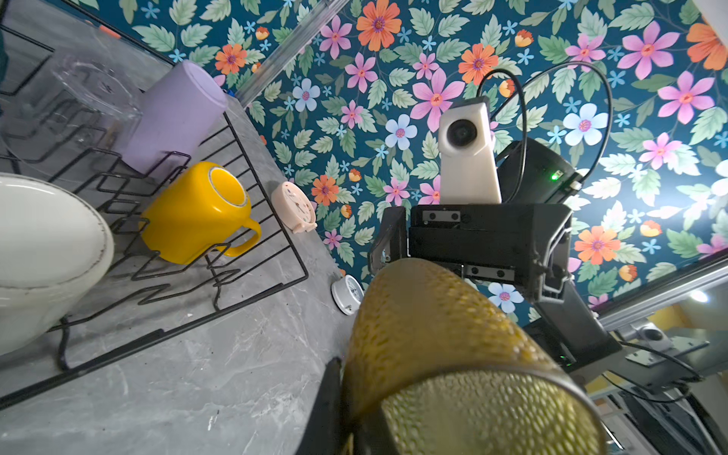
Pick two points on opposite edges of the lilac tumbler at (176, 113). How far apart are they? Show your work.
Real size ~ 14.3 cm
Edges: (139, 172), (204, 70)
Size in the image = sqrt((204 - 139)**2 + (172 - 70)**2) = 121 px
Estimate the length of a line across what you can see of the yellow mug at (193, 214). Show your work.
Real size ~ 11.7 cm
Edges: (168, 187), (234, 256)
Size in the image = sqrt((234 - 168)**2 + (256 - 187)**2) = 95 px
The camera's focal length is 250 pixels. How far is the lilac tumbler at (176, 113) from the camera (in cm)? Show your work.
Depth = focal length * real size / size in the image = 250 * 14.3 / 121 = 29.5 cm
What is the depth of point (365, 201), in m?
0.762
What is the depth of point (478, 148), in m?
0.199
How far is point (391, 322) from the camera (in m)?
0.078
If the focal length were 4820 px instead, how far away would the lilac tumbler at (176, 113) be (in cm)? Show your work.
Depth = focal length * real size / size in the image = 4820 * 14.3 / 121 = 569.6 cm
